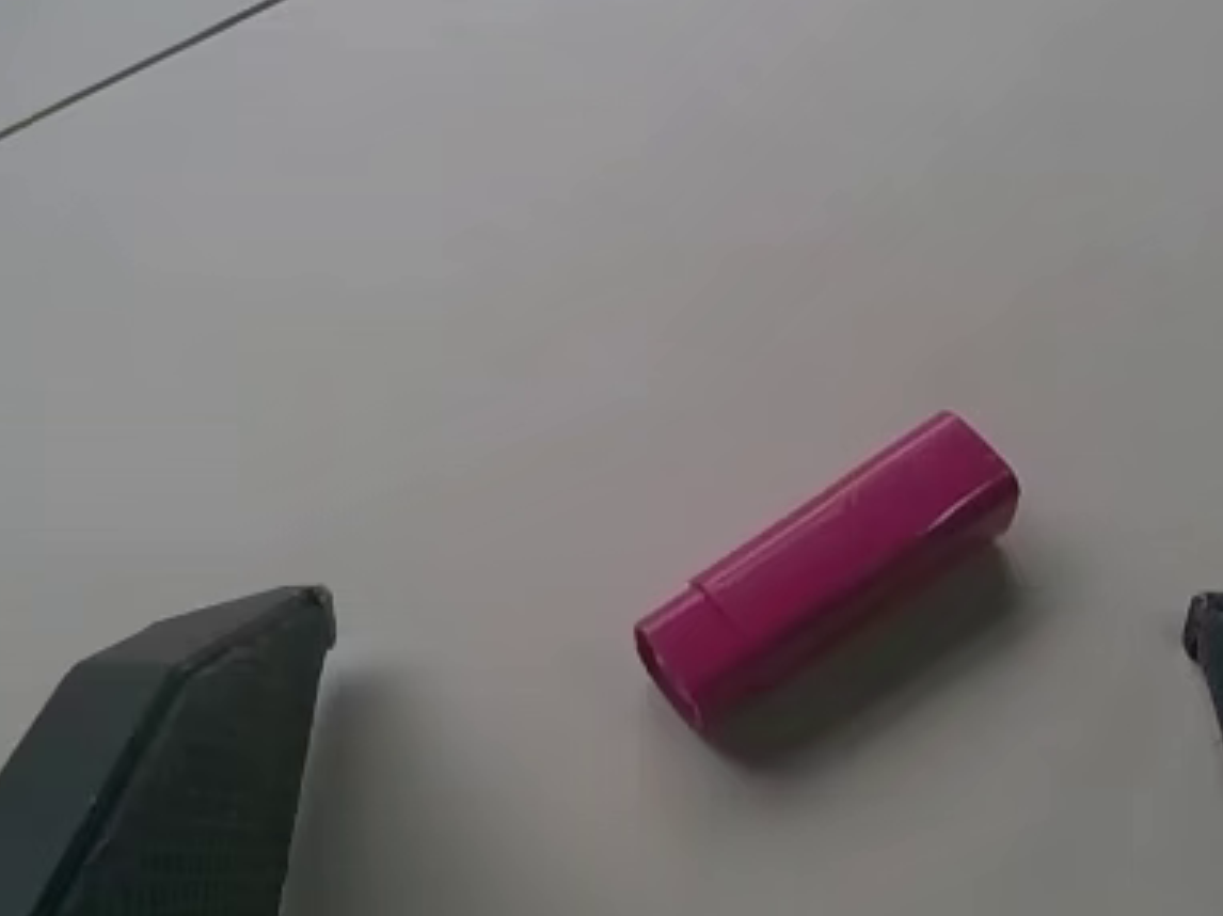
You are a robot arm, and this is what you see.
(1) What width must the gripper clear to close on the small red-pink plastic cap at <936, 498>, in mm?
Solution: 10 millimeters.
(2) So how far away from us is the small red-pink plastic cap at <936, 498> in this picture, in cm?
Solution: 10.0 centimeters.
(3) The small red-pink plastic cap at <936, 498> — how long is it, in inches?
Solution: 1.3 inches.
